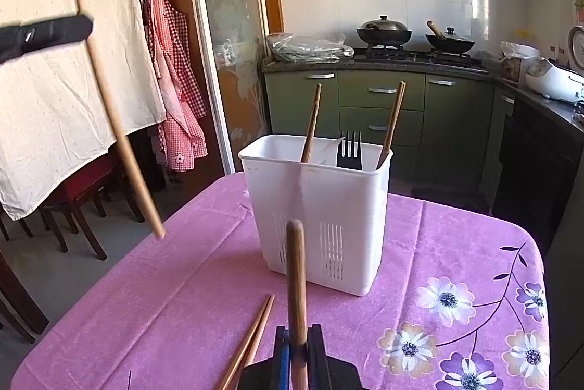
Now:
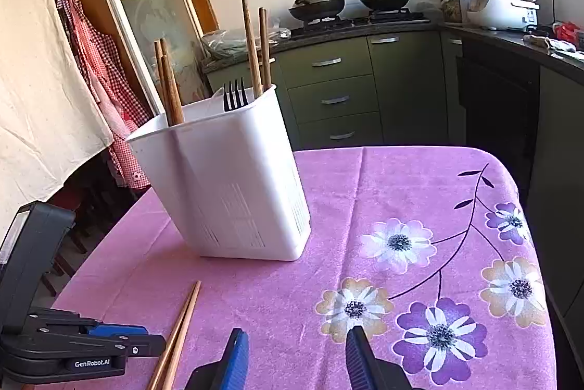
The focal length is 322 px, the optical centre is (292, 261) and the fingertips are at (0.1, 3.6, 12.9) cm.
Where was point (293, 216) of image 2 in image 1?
[373, 261]
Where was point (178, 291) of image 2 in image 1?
[250, 299]
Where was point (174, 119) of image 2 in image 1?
[302, 157]
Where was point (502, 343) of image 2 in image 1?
out of view
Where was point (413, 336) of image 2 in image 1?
[451, 378]
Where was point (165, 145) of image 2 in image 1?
[285, 174]
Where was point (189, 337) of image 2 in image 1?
[262, 347]
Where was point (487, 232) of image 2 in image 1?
[516, 305]
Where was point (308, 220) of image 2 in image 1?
[379, 264]
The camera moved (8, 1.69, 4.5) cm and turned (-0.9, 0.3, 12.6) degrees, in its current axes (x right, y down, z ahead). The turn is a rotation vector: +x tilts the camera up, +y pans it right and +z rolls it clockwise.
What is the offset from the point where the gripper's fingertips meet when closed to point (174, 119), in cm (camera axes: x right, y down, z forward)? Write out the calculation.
In image 1: (302, 157)
Lens distortion: too large to triangulate
Estimated depth ≈ 22.2 cm
Right of the camera ≈ -9.2 cm
Down from the camera ≈ -11.1 cm
From the fingertips = (right, down, depth) - fingertips = (-9.2, -11.1, 22.2) - (0.1, 3.6, 12.9) = (-9.3, -14.7, 9.3) cm
Between the fingers? no
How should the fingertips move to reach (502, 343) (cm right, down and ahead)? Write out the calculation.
In image 1: out of view, so can't triangulate
Estimated depth ≈ 19.1 cm
Right of the camera ≈ 15.2 cm
Down from the camera ≈ 5.9 cm
From the fingertips = (right, down, depth) - fingertips = (15.2, 5.9, 19.1) - (0.1, 3.6, 12.9) = (15.1, 2.3, 6.2) cm
Between the fingers? no
